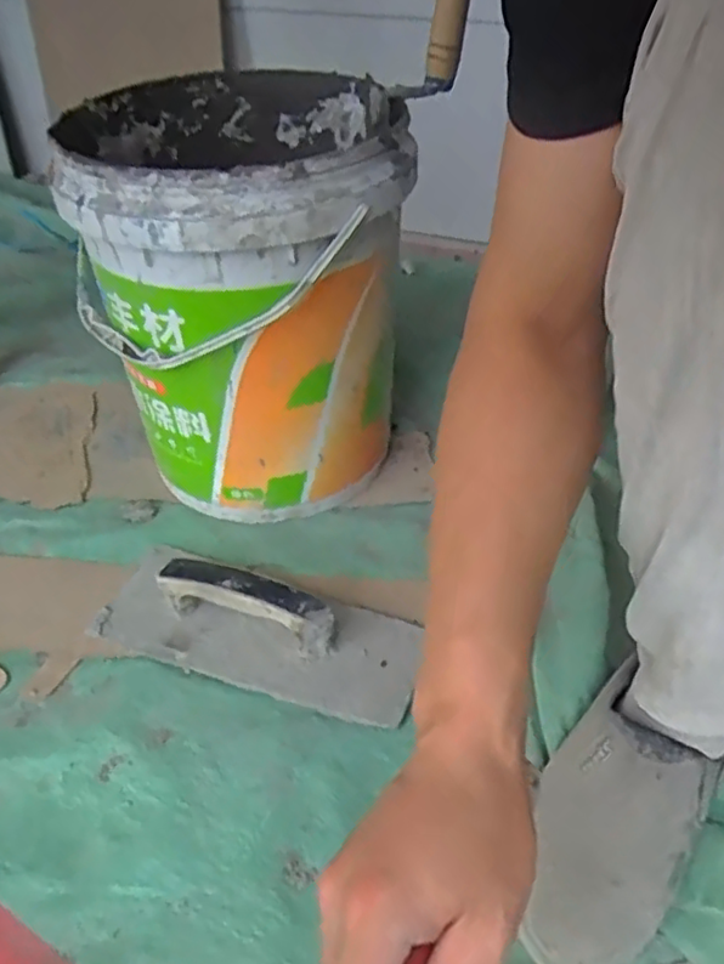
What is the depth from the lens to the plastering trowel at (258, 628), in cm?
66.1
